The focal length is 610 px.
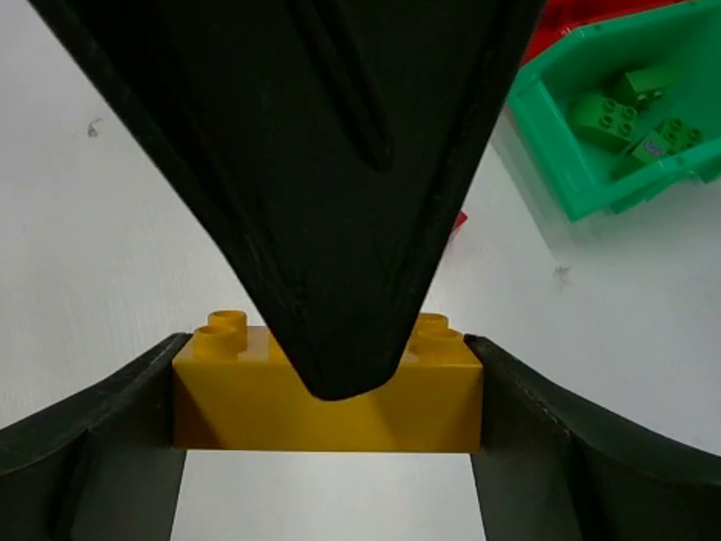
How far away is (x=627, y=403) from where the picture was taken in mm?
418

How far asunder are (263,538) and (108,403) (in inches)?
11.18

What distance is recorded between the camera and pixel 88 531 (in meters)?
0.082

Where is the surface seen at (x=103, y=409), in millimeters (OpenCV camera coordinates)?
(-41, 22, 94)

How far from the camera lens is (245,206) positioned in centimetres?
7.4

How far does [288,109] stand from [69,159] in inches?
16.00

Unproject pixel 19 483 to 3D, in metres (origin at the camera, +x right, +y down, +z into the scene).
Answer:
(-0.037, 0.023, 0.064)

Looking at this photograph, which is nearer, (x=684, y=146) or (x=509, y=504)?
(x=509, y=504)

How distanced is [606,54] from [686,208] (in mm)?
138

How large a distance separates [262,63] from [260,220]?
0.065 ft

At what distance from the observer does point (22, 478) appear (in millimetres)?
65

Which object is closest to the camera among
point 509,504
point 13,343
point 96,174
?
point 509,504

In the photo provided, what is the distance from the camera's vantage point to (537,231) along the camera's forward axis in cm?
45.8

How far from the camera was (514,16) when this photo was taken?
0.207 feet

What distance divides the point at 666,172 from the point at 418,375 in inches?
13.30

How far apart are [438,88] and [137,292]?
358 mm

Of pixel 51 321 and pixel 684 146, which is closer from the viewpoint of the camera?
pixel 51 321

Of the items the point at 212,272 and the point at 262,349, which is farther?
the point at 212,272

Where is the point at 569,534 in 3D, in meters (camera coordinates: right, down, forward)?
(0.027, 0.034, 0.081)

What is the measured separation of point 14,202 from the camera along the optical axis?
0.397 m

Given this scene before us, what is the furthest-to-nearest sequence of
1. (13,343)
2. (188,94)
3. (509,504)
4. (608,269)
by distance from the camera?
1. (608,269)
2. (13,343)
3. (509,504)
4. (188,94)

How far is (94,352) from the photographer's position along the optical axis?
36.9 centimetres

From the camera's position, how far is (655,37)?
46.5 centimetres
